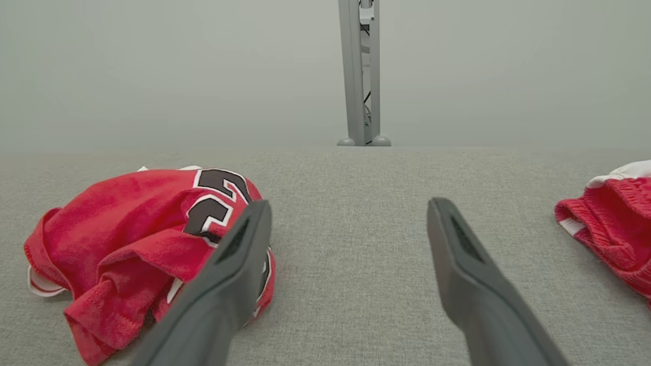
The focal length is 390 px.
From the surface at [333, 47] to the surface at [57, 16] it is 53.5 centimetres.
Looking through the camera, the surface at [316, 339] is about 25.1 centimetres away.
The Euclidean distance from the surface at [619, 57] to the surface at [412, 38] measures 35.9 centimetres.
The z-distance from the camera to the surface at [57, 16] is 75.0 centimetres.
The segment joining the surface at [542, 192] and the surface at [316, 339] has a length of 26.5 centimetres.
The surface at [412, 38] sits 68.0 centimetres from the camera.
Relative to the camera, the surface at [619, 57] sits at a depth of 63.2 centimetres.
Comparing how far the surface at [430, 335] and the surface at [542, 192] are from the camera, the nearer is the surface at [430, 335].
